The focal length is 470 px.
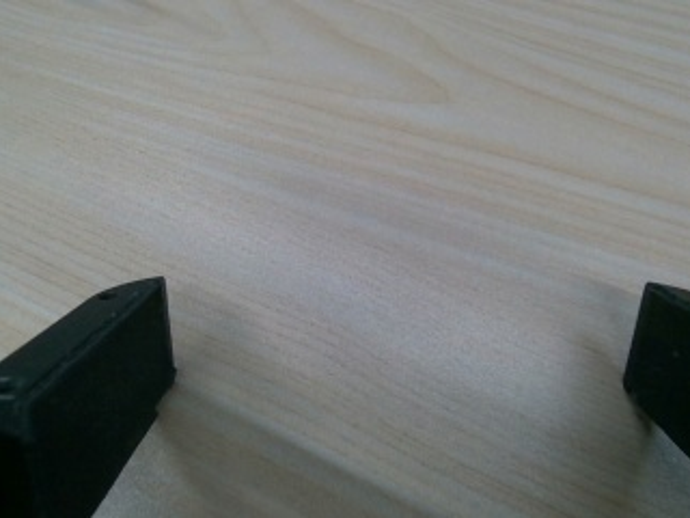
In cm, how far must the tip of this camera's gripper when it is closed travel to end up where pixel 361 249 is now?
1.1

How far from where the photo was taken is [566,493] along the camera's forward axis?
0.09 metres

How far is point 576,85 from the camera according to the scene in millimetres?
137

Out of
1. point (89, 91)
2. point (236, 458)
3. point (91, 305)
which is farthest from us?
point (89, 91)

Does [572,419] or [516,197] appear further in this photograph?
[516,197]

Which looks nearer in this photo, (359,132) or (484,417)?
(484,417)

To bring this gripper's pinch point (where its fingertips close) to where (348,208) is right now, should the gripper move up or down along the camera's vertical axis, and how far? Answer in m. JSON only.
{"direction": "up", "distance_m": 0.019}

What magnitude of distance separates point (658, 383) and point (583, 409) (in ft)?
0.08

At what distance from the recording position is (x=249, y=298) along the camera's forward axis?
0.11 m

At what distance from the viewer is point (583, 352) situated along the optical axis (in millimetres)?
102

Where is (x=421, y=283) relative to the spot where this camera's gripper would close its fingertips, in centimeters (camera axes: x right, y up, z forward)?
(0.8, 0.1, -0.3)

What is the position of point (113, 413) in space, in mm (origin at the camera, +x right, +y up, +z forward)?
(-34, -22, 68)

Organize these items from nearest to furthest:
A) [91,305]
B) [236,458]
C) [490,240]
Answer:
[91,305]
[236,458]
[490,240]

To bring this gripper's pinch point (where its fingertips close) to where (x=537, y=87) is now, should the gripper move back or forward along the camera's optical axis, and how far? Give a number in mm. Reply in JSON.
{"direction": "forward", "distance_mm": 24}

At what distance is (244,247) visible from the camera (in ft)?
0.37

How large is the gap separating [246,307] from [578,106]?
0.354 ft

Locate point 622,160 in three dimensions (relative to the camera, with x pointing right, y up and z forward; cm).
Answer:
(7.4, 2.6, 12.4)

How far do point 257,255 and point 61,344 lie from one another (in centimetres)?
5.5

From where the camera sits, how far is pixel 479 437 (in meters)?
0.10

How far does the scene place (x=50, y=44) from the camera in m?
0.14

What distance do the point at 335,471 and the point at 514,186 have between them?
0.266 ft

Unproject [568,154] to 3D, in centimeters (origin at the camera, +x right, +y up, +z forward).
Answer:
(6.0, 2.8, 12.5)

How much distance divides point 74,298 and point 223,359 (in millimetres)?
38

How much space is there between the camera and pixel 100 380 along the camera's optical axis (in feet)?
0.21

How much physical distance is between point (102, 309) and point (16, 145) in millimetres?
86

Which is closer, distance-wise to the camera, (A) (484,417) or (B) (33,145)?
(A) (484,417)

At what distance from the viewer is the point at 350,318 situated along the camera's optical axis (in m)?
0.11
